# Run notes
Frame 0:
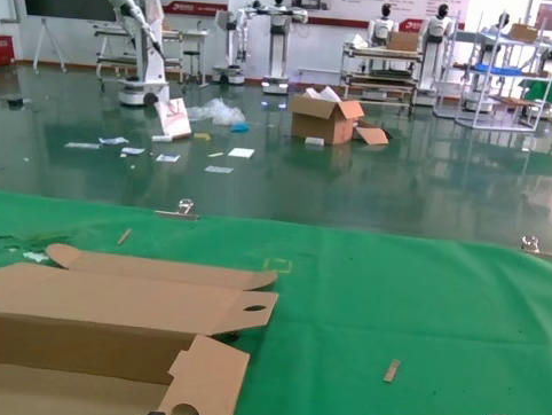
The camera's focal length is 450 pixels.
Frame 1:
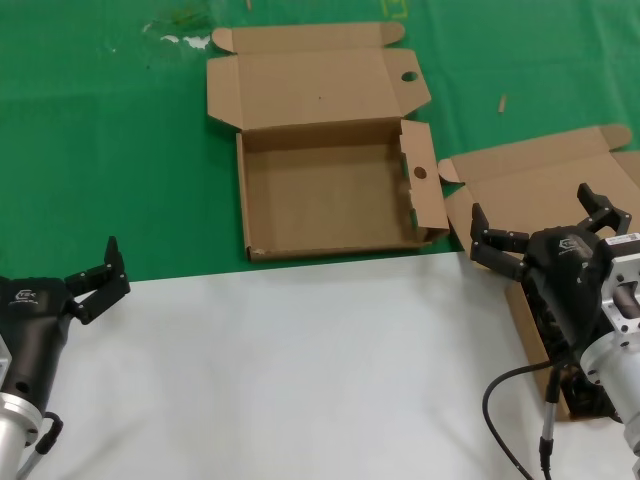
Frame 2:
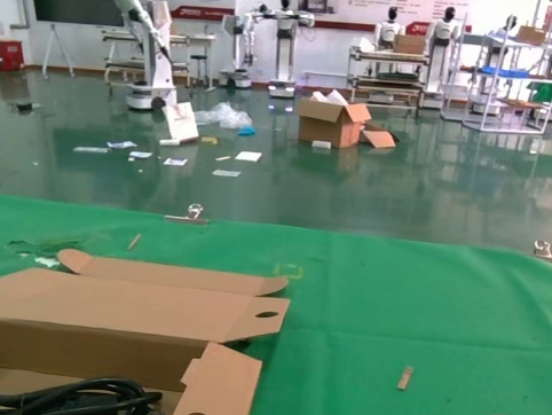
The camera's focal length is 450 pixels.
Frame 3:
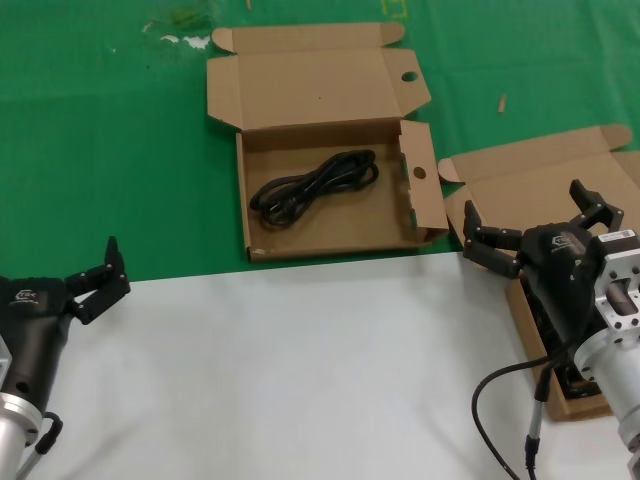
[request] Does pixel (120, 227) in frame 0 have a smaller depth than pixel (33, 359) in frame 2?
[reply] No.
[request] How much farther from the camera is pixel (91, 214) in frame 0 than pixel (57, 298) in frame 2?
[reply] 0.27 metres.
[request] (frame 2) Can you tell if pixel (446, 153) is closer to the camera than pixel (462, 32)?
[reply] Yes.
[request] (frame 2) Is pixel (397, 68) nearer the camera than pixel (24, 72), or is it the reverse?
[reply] Pixel (397, 68).
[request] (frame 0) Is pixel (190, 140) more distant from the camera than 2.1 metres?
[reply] Yes.
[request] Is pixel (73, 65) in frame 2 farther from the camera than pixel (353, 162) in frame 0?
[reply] Yes.
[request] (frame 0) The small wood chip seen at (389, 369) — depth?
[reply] 0.44 metres.
